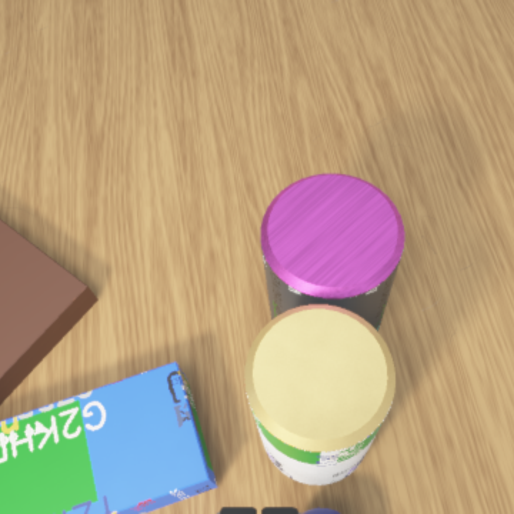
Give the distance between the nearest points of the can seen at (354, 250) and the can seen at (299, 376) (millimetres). 8
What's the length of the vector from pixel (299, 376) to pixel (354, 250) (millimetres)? 74
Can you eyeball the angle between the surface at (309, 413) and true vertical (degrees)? 90
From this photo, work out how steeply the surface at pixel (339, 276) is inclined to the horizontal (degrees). 0
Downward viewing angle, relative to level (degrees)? 62
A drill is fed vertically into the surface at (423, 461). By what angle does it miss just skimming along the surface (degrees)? 90
